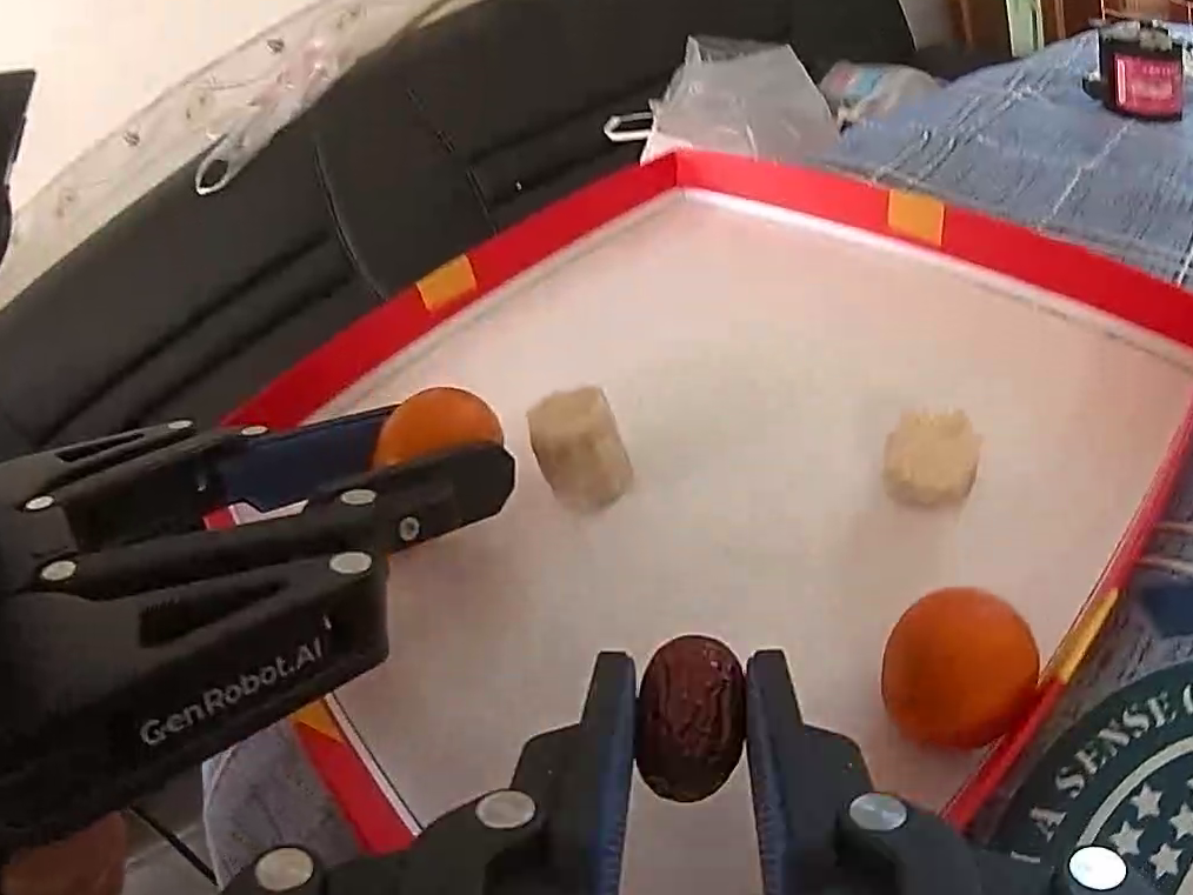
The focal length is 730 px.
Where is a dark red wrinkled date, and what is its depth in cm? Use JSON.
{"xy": [688, 740], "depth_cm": 11.0}
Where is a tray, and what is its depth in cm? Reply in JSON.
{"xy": [760, 315], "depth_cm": 25.2}
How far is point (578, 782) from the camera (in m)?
0.084
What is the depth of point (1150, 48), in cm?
30.1
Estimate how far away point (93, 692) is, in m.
0.066
